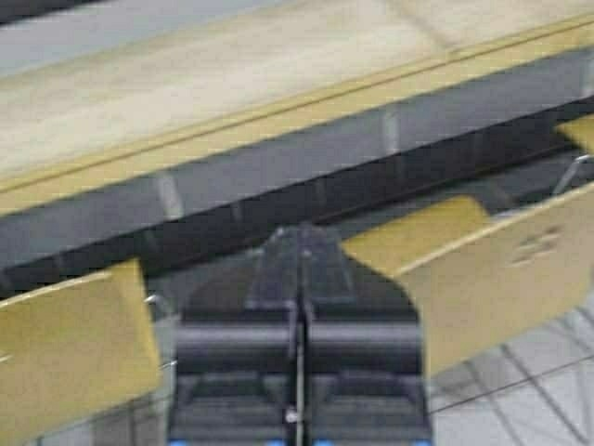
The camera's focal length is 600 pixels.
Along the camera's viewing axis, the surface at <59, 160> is 121cm out.
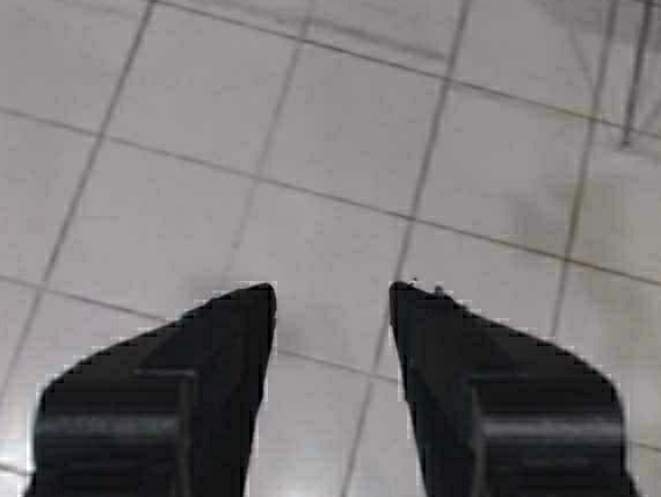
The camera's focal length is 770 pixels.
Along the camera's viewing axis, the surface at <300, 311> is 129cm out.
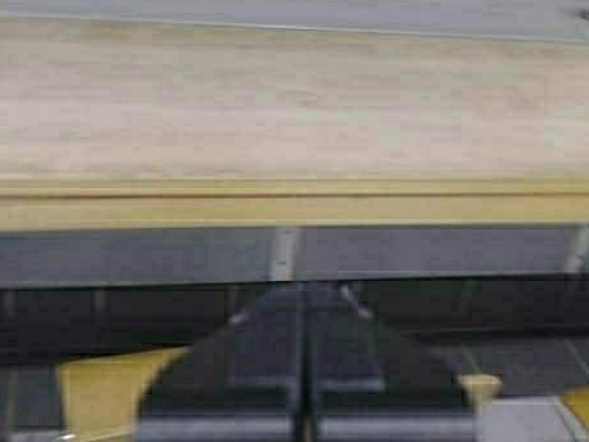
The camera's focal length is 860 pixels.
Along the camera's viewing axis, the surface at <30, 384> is 171cm out.
